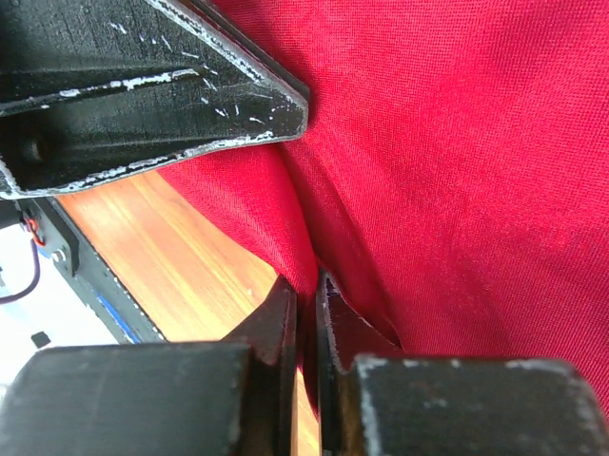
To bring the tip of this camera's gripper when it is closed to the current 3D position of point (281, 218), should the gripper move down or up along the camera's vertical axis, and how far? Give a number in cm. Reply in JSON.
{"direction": "up", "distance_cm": 2.3}

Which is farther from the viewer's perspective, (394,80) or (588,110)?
(394,80)

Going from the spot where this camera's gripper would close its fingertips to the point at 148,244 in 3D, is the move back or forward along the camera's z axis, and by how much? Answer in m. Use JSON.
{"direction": "forward", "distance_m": 0.104}

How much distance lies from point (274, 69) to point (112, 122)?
0.150 feet

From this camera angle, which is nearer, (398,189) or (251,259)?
(398,189)

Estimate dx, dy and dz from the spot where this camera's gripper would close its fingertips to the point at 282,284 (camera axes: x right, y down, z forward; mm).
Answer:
(-9, -1, -24)

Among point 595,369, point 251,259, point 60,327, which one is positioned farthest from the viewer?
point 60,327

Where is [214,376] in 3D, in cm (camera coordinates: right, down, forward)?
(-0.8, 1.2, 3.2)

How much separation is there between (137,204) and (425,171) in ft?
0.636

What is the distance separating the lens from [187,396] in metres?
0.031

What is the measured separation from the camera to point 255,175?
0.414ft

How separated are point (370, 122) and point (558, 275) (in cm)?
6.6

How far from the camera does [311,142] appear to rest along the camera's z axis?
0.127m

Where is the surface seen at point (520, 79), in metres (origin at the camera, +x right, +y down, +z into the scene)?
(0.047, -0.035, 0.083)

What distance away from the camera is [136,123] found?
100 mm

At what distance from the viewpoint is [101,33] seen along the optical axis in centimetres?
8.4

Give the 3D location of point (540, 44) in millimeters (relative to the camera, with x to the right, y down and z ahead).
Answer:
(48, -40, 78)

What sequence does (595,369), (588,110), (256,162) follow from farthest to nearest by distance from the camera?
(256,162)
(595,369)
(588,110)

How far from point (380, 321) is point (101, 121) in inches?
4.41

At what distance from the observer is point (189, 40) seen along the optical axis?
0.295ft

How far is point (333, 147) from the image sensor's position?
12.3 cm

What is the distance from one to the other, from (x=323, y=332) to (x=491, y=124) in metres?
0.064

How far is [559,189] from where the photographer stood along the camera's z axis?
0.088 meters

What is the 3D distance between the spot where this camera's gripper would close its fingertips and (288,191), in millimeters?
39

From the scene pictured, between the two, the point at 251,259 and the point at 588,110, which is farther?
the point at 251,259

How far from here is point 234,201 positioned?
126 mm
